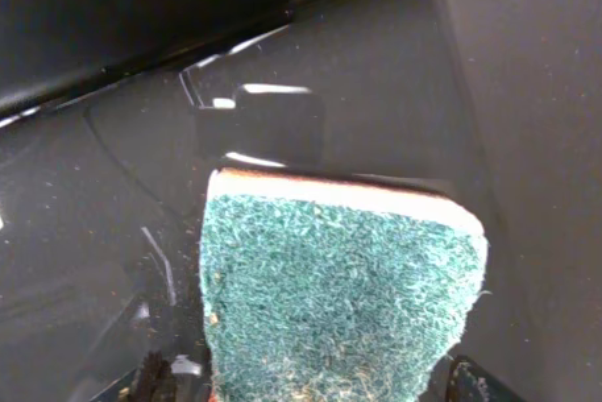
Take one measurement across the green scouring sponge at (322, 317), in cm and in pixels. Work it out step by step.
Actual size ≈ 5.1 cm
Edges: (204, 317), (464, 317)
Size in the image = 464 − 204 = 260 px
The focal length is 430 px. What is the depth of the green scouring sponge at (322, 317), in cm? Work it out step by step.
Depth = focal length × actual size ÷ size in the image = 430 × 5.1 ÷ 260 = 8.4 cm
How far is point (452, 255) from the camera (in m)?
0.081
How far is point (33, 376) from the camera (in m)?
0.113
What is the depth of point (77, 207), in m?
0.105
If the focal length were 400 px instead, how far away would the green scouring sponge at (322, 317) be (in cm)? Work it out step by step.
Depth = focal length × actual size ÷ size in the image = 400 × 5.1 ÷ 260 = 7.8 cm
